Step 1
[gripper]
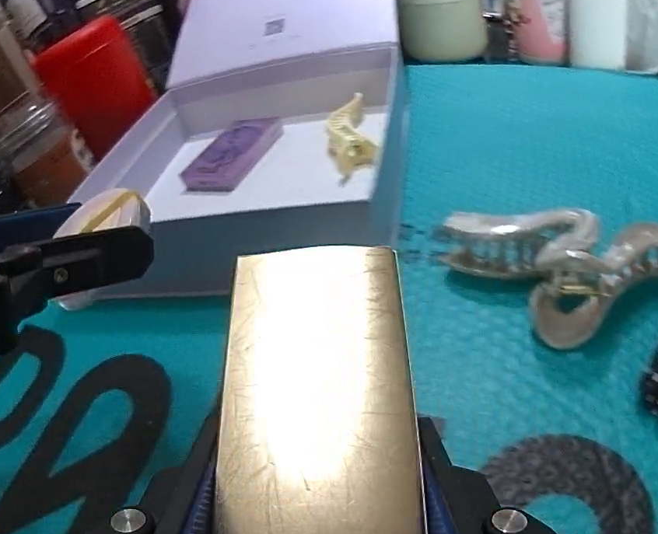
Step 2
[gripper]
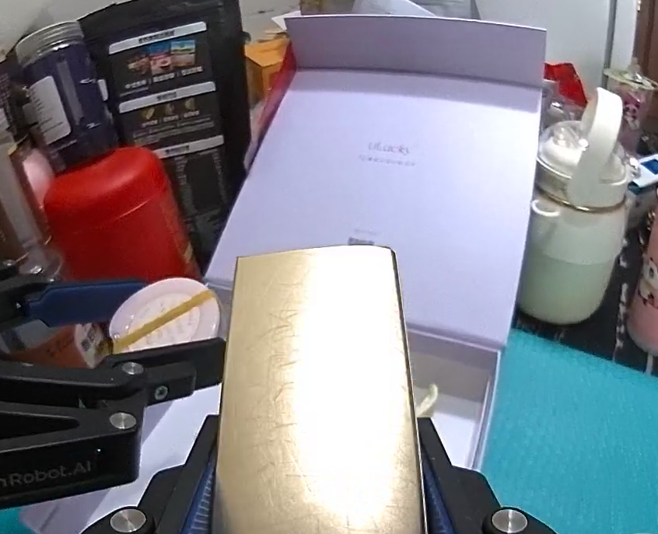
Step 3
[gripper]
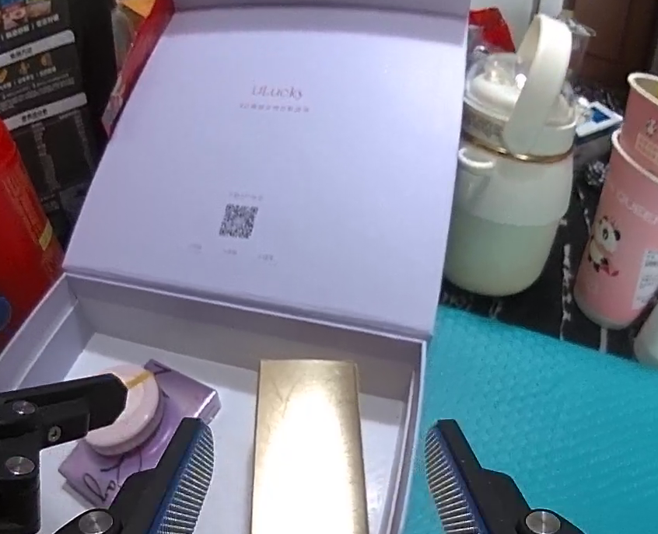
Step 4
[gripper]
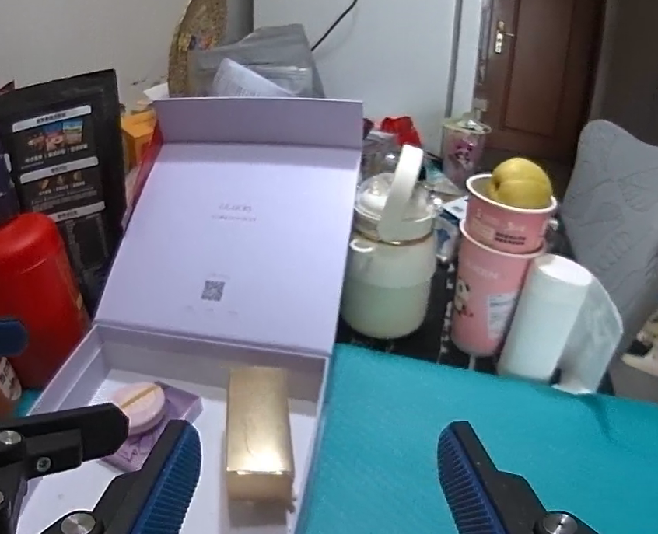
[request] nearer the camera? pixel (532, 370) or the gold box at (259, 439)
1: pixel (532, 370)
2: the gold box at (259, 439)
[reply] 2
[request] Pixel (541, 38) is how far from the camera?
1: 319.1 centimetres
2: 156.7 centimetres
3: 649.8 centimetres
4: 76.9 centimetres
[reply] 1
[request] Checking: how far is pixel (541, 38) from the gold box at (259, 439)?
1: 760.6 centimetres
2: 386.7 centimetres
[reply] 2
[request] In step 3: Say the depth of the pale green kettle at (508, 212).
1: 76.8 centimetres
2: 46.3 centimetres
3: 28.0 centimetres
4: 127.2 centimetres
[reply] 3
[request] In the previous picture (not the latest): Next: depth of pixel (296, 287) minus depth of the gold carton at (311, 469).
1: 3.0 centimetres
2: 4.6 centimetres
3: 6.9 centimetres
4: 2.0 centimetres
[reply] 3
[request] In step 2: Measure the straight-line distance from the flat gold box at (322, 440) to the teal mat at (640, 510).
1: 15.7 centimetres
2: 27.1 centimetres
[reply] 2
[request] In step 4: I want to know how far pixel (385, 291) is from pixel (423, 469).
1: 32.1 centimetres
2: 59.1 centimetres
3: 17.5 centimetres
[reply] 3
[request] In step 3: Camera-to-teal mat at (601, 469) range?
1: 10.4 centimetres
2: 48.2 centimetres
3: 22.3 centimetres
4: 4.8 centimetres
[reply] 3
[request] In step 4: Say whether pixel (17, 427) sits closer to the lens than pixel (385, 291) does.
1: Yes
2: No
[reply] 1
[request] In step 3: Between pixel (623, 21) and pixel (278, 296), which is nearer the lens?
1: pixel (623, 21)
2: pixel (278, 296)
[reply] 2
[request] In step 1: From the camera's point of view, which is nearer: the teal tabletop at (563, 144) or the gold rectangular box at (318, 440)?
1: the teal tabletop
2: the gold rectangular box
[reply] 2
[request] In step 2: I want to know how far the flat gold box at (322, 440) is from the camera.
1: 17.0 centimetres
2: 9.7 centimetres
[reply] 2
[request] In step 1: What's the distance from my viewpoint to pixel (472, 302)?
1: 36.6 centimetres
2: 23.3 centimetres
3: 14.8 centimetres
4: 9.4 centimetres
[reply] 2
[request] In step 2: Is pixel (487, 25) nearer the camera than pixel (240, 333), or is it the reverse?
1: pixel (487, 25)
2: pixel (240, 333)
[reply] 2
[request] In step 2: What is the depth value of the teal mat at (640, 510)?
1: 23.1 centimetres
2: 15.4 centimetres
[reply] 1
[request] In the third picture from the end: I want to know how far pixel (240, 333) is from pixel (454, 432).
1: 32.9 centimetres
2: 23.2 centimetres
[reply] 2
